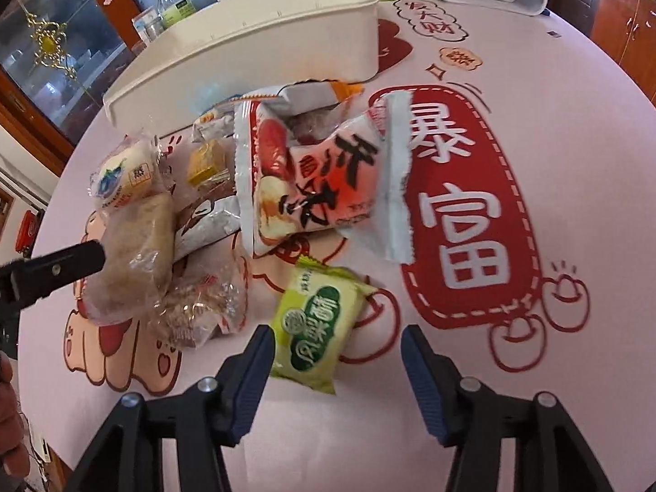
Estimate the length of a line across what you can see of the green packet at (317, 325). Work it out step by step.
True size ≈ 3.9 cm
Edge pixels: (277, 310), (348, 337)
Size in the image = √((348 − 277)² + (337 − 310)²) = 76 px
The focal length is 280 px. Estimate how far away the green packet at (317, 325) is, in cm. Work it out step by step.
Depth = focal length × true size / size in the image = 280 × 3.9 / 76 = 14.4 cm
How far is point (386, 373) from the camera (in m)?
0.136
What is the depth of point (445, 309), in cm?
14.2
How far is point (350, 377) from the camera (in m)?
0.138
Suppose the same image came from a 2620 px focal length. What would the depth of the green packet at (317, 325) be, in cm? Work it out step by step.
Depth = focal length × true size / size in the image = 2620 × 3.9 / 76 = 134.4 cm
